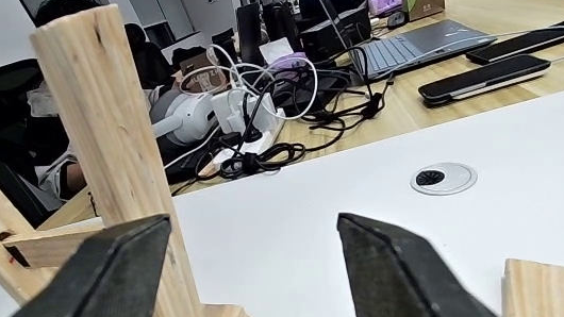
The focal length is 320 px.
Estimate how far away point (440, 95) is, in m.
0.48
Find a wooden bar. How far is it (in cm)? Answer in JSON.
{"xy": [82, 50], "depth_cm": 12.1}
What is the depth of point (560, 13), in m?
0.63
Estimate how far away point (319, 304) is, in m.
0.26
